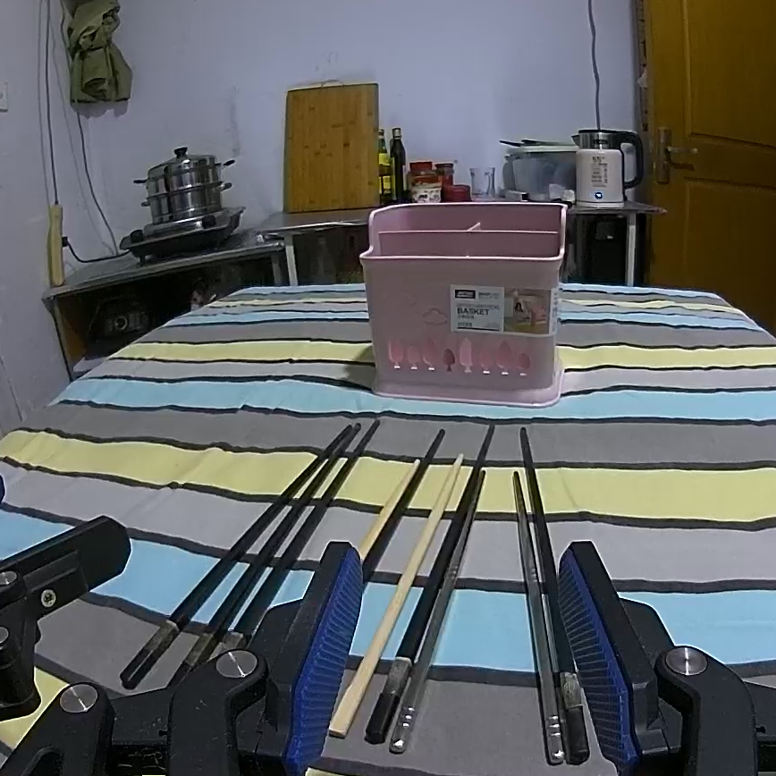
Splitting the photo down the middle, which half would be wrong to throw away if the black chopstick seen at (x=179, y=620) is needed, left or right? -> left
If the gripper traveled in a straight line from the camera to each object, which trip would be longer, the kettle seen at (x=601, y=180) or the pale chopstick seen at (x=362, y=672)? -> the kettle
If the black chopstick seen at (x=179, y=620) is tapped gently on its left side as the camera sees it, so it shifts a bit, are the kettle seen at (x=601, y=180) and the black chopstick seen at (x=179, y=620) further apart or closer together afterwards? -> closer together
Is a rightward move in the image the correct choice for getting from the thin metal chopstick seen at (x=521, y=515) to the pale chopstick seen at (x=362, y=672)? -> no
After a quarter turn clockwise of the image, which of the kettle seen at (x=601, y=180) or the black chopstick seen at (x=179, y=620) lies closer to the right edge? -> the kettle
